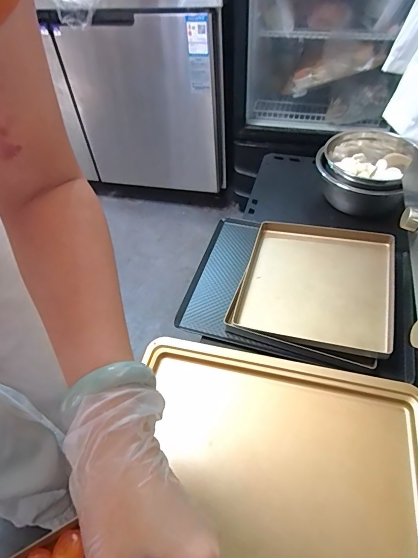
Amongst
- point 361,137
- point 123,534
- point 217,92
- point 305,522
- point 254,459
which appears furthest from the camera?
point 217,92

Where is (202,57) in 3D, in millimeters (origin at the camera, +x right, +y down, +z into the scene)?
(-22, -719, 1179)

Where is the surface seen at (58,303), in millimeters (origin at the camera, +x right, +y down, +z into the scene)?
(-104, 17, 252)

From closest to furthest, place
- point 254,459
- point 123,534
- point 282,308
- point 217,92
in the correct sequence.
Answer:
point 123,534 < point 254,459 < point 282,308 < point 217,92

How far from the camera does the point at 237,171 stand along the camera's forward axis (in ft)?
4.826

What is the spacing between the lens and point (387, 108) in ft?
2.651

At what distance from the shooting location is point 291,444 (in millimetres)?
594

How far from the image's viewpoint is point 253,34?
1217 millimetres

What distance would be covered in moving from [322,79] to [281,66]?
0.412m

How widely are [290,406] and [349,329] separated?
0.180 metres

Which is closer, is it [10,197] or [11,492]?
[10,197]

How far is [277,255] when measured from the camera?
815 millimetres

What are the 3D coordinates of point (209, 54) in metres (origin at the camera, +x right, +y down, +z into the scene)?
(0.003, -0.722, 1.170)

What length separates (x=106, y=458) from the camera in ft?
0.629

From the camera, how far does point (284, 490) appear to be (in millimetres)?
553

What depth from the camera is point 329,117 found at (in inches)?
52.34

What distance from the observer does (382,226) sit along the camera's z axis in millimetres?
886

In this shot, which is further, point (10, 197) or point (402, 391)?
point (402, 391)

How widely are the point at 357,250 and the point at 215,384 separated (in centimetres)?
43.0

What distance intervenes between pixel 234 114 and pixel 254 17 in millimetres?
300

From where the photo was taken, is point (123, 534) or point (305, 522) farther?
point (305, 522)

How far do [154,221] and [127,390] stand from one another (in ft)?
4.890

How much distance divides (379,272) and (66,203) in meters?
0.671
